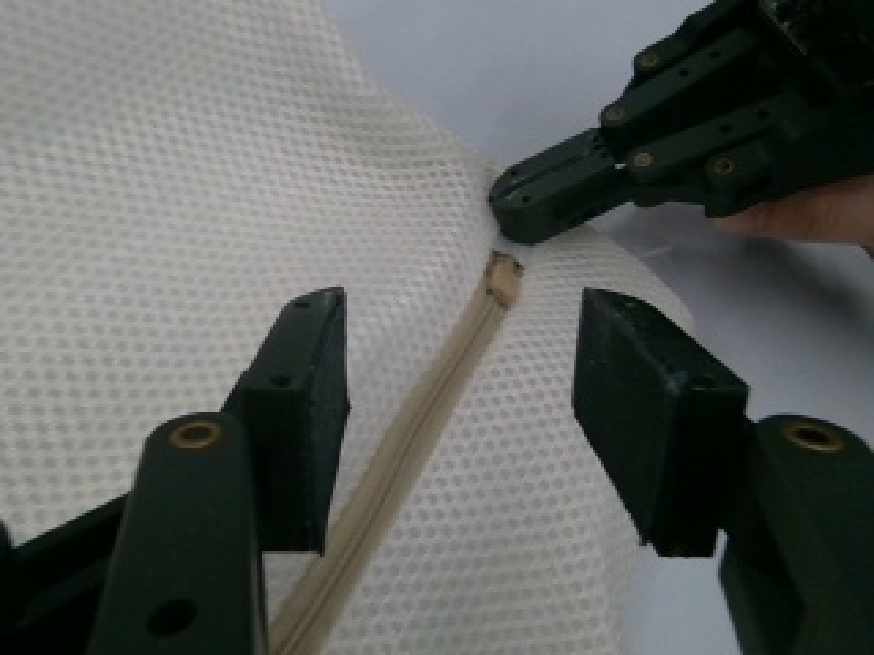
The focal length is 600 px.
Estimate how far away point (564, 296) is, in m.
0.20
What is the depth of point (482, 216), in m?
0.20
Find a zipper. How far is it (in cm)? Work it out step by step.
Location: (413, 438)
Opposite edges: (377, 446), (422, 471)
Apparent size = √((422 − 377)² + (471 − 446)²) = 51 px
Real size ≈ 1.4 cm
Depth = focal length × real size ÷ apparent size = 600 × 1.4 ÷ 51 = 16.5 cm
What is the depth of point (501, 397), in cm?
17.1
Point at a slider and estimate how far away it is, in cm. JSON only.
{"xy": [498, 277], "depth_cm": 19.3}
